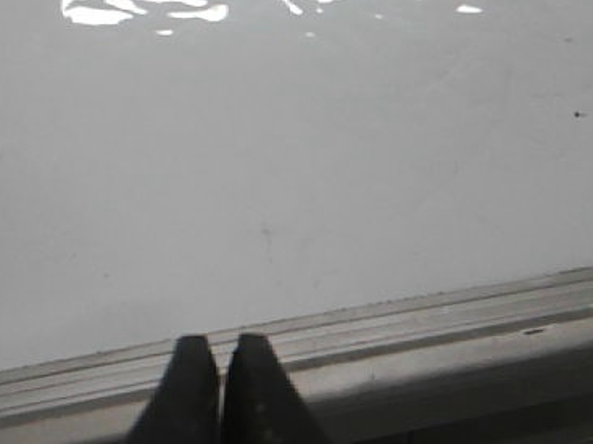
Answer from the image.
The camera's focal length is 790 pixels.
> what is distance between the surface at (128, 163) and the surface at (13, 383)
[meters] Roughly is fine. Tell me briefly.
roughly 0.05 m
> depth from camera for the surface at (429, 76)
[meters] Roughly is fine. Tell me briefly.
Somewhere near 0.20 m.
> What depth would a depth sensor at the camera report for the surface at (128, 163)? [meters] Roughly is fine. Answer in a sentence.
That's 0.18 m.
